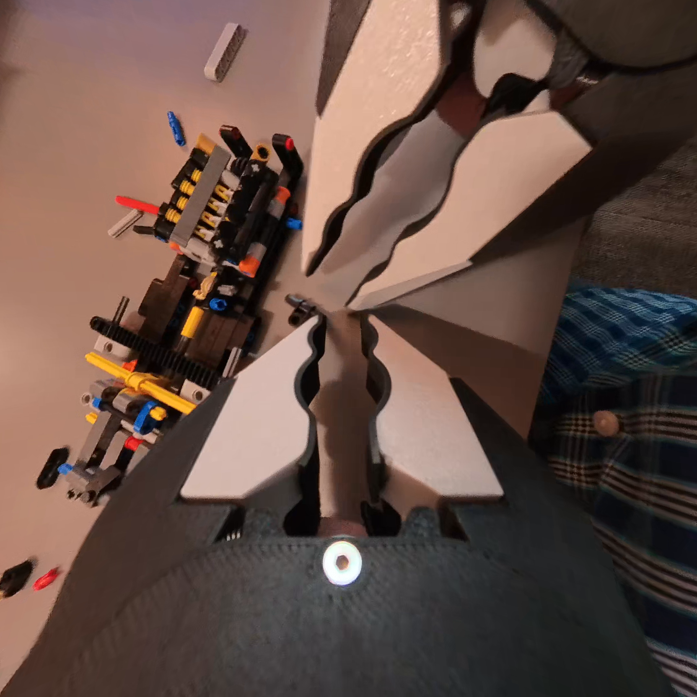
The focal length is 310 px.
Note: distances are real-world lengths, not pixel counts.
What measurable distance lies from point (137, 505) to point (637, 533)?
0.441ft

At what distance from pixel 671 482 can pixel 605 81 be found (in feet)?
0.343

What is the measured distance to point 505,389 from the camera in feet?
0.453

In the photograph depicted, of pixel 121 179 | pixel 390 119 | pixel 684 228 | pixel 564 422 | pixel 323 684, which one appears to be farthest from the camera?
pixel 684 228

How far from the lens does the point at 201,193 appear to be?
0.155m

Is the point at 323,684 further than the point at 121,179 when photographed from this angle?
No

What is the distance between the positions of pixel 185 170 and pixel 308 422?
0.150 meters

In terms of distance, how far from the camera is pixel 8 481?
0.175 m

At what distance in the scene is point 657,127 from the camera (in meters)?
0.072

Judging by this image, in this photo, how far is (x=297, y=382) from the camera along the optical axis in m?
0.092

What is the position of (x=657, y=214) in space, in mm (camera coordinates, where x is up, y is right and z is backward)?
(360, 823, -840)

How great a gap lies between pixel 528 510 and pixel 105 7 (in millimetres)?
403

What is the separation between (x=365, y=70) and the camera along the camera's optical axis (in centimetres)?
8.9

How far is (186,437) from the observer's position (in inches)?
2.94

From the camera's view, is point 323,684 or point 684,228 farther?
point 684,228

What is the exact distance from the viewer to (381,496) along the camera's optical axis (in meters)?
0.075

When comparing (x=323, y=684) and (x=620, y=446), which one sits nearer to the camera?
(x=323, y=684)

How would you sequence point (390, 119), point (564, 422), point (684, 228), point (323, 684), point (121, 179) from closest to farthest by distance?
point (323, 684) < point (390, 119) < point (564, 422) < point (121, 179) < point (684, 228)

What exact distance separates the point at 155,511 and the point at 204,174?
0.157 m

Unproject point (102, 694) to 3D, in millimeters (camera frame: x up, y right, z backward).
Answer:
(-42, -30, -37)

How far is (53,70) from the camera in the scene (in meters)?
0.231

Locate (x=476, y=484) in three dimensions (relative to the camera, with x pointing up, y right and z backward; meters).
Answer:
(-0.029, 0.027, -0.065)

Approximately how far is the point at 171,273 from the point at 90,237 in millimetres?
78
